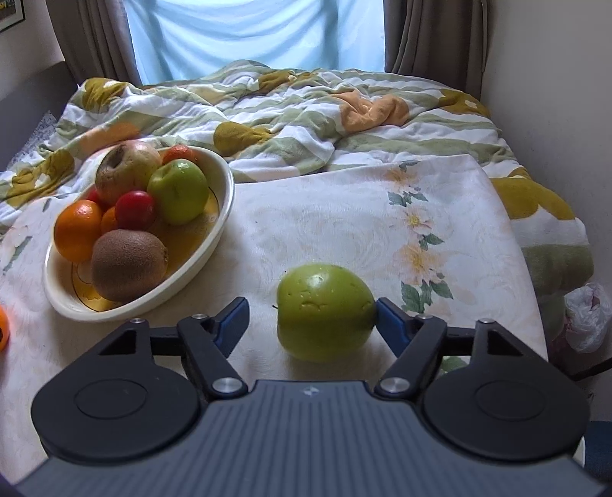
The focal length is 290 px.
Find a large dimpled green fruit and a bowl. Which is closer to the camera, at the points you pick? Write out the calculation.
Large dimpled green fruit: at (326, 307), depth ≈ 11.6 cm
Bowl: at (190, 268), depth ≈ 16.6 cm
Comparison: 11.6 < 16.6
Closer: large dimpled green fruit
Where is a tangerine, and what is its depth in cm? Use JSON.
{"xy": [77, 230], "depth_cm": 18.0}
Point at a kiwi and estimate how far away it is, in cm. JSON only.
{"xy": [128, 261], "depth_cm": 16.1}
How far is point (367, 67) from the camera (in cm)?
122.5
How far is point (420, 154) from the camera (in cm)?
60.6
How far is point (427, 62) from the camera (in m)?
1.014
